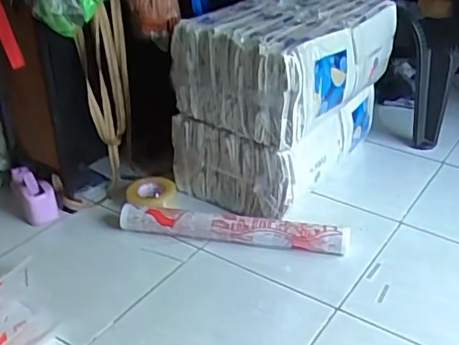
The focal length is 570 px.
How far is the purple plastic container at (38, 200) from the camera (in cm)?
160.3
